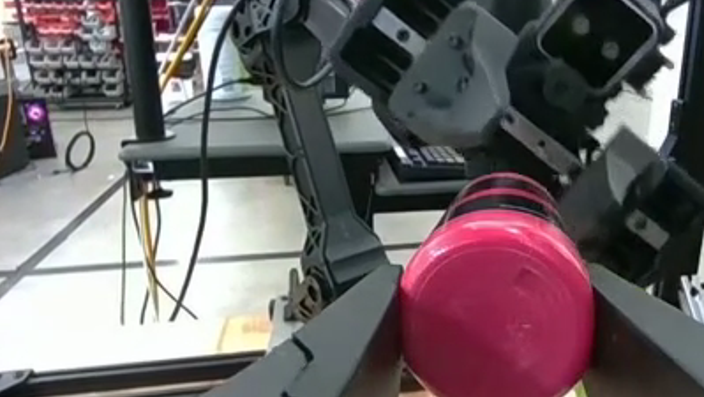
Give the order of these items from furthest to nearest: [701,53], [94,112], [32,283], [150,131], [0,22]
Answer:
[94,112] → [0,22] → [32,283] → [150,131] → [701,53]

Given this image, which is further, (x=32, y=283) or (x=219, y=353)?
(x=32, y=283)

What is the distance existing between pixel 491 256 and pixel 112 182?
173.79 inches

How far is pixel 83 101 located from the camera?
553.7 cm

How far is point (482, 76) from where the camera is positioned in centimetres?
22.0

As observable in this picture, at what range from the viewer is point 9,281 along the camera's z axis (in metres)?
2.898

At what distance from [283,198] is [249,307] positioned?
1.259 m

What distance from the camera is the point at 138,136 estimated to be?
1066 millimetres

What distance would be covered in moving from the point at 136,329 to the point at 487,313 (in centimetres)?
71.8

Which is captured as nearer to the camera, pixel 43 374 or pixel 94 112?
pixel 43 374

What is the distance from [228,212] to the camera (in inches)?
137.98

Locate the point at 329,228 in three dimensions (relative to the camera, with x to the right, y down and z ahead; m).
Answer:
(-0.019, 0.028, 0.543)

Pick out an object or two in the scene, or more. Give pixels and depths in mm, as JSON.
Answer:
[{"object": "red bottle", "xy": [498, 304], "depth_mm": 87}]

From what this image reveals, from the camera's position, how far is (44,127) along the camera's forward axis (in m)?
4.641

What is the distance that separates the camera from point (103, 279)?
2.867 metres

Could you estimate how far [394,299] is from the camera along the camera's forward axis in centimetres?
9.0

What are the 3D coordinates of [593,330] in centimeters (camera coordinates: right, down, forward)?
(3.8, 2.1, 8.7)

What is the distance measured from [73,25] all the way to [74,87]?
53.6cm
